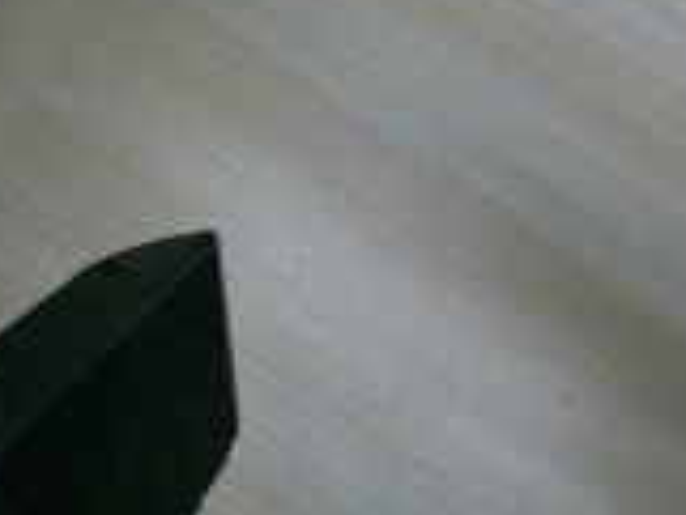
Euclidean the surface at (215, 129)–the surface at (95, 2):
3 cm
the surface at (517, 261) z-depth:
14 cm
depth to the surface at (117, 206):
16 cm
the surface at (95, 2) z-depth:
16 cm
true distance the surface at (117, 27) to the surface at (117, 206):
3 cm
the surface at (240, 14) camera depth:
15 cm
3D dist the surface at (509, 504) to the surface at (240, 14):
9 cm
